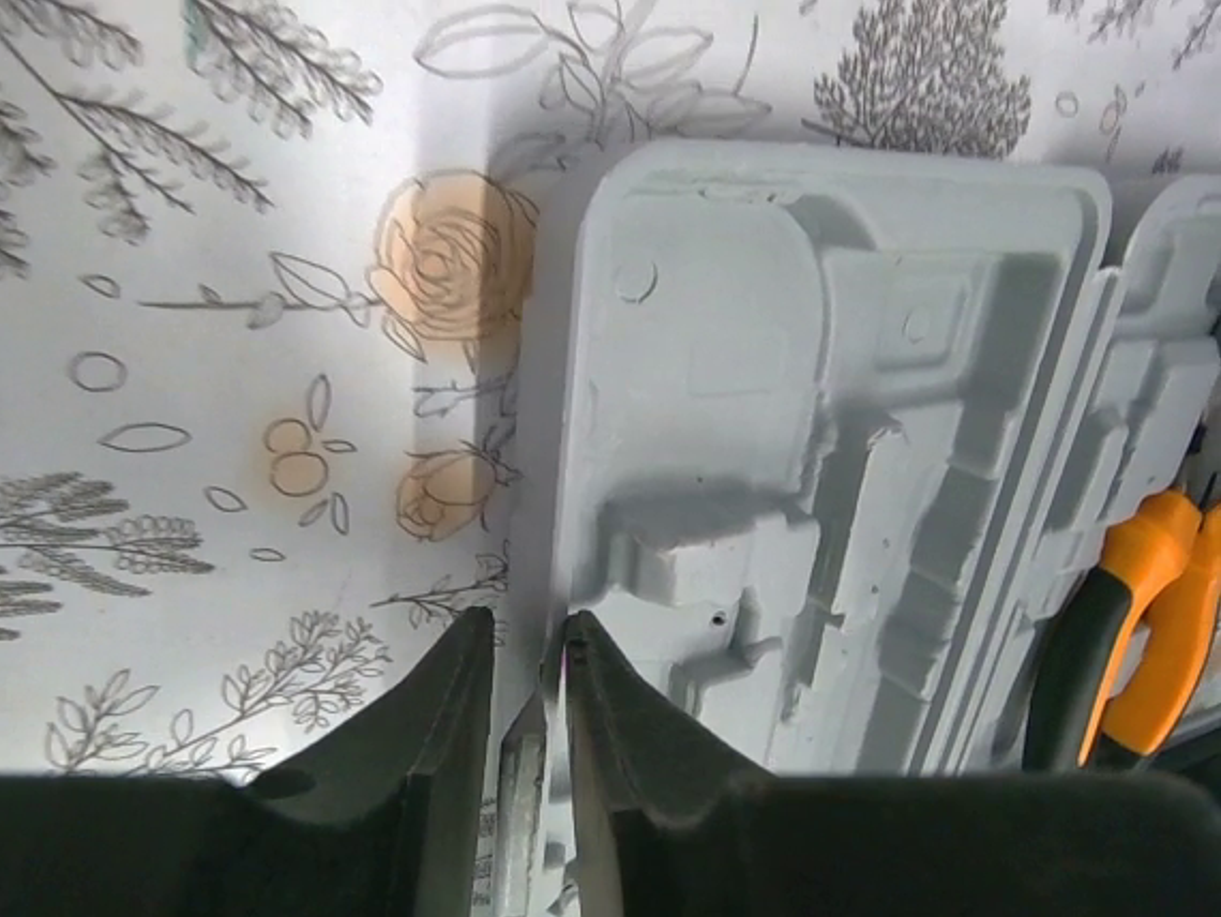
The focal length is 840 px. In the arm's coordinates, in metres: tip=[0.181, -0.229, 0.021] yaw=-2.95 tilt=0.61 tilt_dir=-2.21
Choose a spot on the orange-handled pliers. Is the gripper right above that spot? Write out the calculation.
Orange-handled pliers: pixel (1162, 570)
Where the gripper would land: (523, 626)
Error right in the picture ≈ 0.196 m
Error up in the picture ≈ -0.035 m, after correcting for the viewing angle (in raw pixels, the point is above the landing spot)
Picture right, in the arm's axes = (cos(yaw), sin(yaw)) = (cos(-2.95), sin(-2.95)) = (-0.982, -0.190)
Picture up, in the arm's axes = (-sin(yaw), cos(yaw)) = (0.190, -0.982)
Move = error right * picture right + error up * picture up = 0.196 * (-0.982, -0.190) + (-0.035) * (0.190, -0.982) = (-0.199, -0.003) m
Target = tip + move = (0.181, -0.229) + (-0.199, -0.003) = (-0.018, -0.232) m
Length of the move = sqrt((-0.199)^2 + (-0.003)^2) = 0.199 m
Lined up (within 0.02 m)? 0.199 >= 0.02, so no
